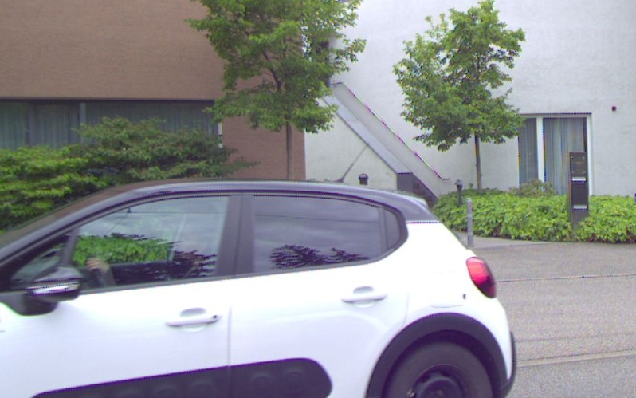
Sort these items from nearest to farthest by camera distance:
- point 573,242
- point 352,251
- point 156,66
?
point 352,251 → point 573,242 → point 156,66

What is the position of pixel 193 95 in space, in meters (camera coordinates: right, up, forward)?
(-2.46, 2.00, 15.95)

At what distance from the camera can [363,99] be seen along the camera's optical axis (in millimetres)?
25883

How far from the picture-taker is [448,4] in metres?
19.7

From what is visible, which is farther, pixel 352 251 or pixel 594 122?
pixel 594 122

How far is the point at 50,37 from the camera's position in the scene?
49.2 feet

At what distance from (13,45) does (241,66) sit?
14.7ft

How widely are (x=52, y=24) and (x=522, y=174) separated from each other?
1360 cm

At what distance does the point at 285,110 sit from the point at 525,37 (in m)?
11.0

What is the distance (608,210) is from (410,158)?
908cm

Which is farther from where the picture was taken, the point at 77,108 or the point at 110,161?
the point at 77,108

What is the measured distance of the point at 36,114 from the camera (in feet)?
50.9

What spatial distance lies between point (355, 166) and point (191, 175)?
425 inches

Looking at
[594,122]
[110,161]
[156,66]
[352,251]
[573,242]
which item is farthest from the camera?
[594,122]

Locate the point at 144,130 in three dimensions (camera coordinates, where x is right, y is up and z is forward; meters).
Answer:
(-2.97, 1.15, 13.92)

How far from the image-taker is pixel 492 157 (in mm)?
22236

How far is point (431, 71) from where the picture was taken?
18.5m

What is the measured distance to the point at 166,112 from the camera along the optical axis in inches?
637

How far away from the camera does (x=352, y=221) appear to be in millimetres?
4115

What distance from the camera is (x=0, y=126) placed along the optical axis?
50.2 ft

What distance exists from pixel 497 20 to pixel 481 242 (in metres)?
16.2

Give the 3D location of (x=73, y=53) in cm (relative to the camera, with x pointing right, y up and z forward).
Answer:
(-452, 264, 1512)
